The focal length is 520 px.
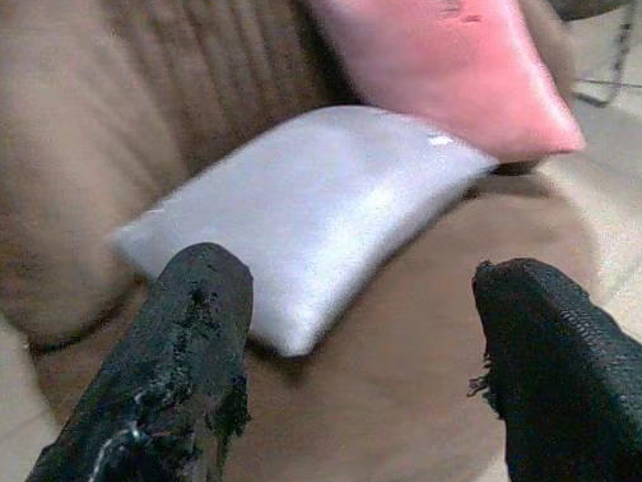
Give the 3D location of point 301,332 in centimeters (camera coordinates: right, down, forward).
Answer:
(-1.7, 7.8, 45.0)

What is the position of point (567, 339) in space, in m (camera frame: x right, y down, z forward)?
(0.033, 0.013, 0.070)

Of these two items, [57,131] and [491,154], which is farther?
[491,154]

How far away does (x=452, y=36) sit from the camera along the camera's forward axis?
2.016 ft

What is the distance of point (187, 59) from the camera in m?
0.712

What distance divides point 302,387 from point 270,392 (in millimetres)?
32

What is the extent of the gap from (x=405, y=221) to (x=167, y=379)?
0.531 meters

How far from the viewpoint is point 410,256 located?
2.120 feet

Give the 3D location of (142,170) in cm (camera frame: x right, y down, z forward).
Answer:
(-23.6, -9.3, 68.3)

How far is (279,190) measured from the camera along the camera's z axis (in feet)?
1.753

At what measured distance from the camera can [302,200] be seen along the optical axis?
52.3cm

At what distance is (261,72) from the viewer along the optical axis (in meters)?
0.774

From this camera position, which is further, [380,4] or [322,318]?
[380,4]

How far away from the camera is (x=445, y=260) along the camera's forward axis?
650 mm

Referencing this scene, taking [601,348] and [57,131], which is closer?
[601,348]

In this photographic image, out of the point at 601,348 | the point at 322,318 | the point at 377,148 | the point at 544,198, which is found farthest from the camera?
the point at 544,198

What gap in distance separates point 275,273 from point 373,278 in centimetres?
17.6

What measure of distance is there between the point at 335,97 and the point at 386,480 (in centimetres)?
57.0

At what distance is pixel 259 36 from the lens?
0.758 meters

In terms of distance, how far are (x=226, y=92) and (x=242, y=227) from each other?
0.329 metres

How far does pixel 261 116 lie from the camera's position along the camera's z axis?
80.0cm

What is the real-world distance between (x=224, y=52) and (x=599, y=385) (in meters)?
0.754

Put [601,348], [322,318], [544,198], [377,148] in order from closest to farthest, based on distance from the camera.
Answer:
1. [601,348]
2. [322,318]
3. [377,148]
4. [544,198]
